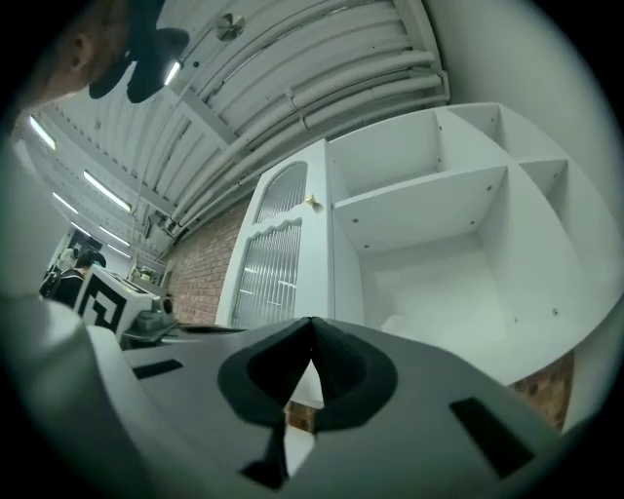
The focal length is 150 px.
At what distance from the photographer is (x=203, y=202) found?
1401 mm

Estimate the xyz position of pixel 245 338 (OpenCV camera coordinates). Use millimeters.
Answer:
(-37, 50, 71)

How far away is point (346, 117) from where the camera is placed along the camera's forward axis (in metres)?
0.772

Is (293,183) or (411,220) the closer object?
(411,220)

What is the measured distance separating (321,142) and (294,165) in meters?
0.113

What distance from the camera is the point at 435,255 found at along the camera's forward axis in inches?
13.26

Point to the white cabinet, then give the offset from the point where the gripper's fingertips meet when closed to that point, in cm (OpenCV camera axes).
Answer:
(430, 155), offset (43.5, -39.2, 28.6)

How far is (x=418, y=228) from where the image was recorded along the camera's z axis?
12.32 inches

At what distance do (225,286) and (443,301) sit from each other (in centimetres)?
54.1

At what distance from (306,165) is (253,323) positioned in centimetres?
43.0

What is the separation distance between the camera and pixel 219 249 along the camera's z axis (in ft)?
3.670

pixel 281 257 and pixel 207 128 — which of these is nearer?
pixel 281 257

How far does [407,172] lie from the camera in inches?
18.88

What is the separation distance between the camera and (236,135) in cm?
112.7

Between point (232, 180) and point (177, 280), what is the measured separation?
1.420 meters

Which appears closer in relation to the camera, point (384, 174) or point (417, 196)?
point (417, 196)

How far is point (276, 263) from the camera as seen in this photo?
0.291 meters

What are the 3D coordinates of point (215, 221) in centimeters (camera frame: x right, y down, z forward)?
(-110.8, -31.8, 151.5)
